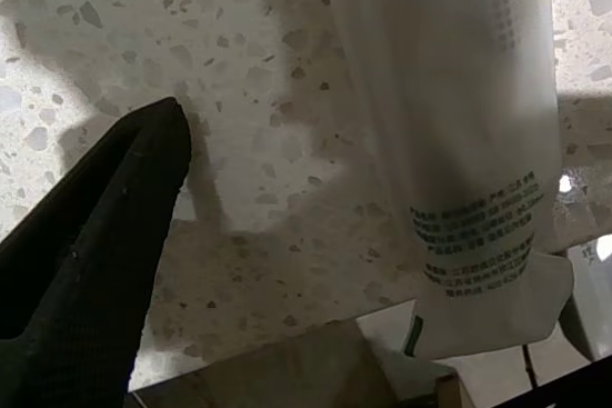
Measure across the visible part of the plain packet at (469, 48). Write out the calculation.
Physical span ≈ 3.3 cm
Endpoints: (348, 59), (552, 41)
Span in pixels = √((552 − 348)² + (59 − 41)²) = 205 px
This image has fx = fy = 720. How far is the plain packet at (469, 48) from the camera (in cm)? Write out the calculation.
Depth = focal length × physical span ÷ span in pixels = 720 × 3.3 ÷ 205 = 11.6 cm
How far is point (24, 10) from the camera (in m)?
0.12
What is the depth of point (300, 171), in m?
0.14
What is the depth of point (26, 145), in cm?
13.2
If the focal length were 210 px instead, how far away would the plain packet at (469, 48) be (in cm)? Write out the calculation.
Depth = focal length × physical span ÷ span in pixels = 210 × 3.3 ÷ 205 = 3.4 cm
